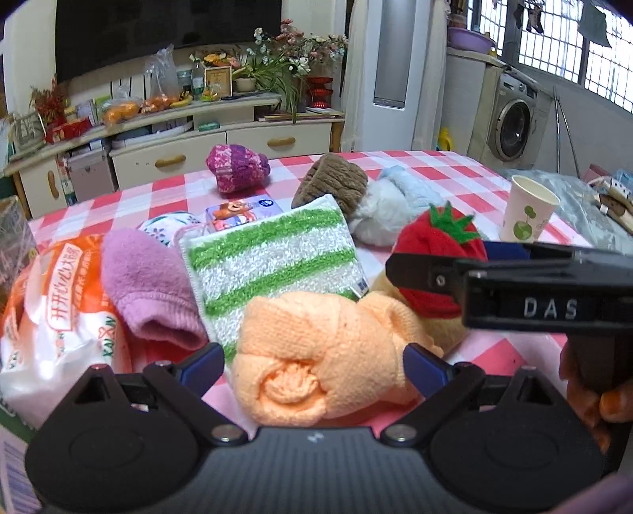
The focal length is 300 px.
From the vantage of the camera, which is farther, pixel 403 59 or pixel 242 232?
pixel 403 59

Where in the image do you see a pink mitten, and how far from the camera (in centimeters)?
(146, 289), 14.8 centimeters

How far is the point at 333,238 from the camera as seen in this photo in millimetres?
207

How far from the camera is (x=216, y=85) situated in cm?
104.1

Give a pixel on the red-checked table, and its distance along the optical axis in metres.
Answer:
(447, 174), 0.462 metres

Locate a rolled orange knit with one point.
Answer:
(317, 356)

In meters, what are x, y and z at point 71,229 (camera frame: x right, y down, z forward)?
(-0.317, -0.061, 0.282)

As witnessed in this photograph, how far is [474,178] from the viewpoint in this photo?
0.470 metres

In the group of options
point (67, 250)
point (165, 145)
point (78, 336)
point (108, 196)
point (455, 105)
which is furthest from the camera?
point (455, 105)

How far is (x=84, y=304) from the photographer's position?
0.132 metres

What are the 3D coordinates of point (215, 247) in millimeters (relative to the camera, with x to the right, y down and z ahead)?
(-61, -18, 174)

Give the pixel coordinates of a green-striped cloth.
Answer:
[273, 253]

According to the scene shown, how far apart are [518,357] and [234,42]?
5.069 feet

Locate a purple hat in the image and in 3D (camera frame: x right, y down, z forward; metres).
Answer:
(237,166), at (-0.091, -0.129, 0.321)

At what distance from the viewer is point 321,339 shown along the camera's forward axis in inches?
4.61

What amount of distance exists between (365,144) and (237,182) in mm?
1186

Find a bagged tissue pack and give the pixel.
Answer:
(52, 316)

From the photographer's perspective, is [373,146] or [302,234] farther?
[373,146]

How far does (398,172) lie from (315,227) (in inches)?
5.93

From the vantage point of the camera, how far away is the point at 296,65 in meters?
1.109

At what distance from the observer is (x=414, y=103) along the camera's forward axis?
1.176 meters

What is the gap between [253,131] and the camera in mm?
1150

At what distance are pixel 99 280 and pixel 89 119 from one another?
1.238m
